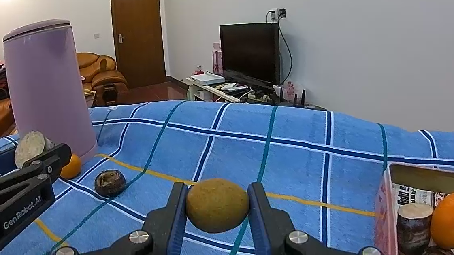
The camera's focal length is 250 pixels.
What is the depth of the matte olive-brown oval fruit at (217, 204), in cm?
11.4
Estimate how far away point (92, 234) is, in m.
0.211
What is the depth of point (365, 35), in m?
1.111
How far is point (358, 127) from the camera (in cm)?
28.6
